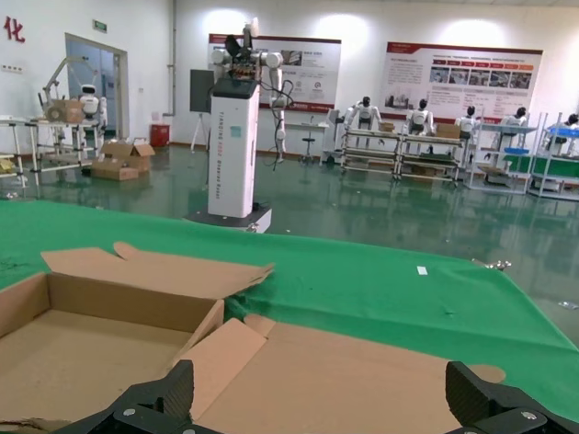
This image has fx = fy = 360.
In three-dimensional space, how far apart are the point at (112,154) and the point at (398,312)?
Roughly 507.0 cm

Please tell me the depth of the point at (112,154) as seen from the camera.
Roughly 482.2 cm

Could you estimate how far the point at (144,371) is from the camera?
Roughly 39.0 cm

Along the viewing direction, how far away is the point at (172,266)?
Roughly 63.1 cm

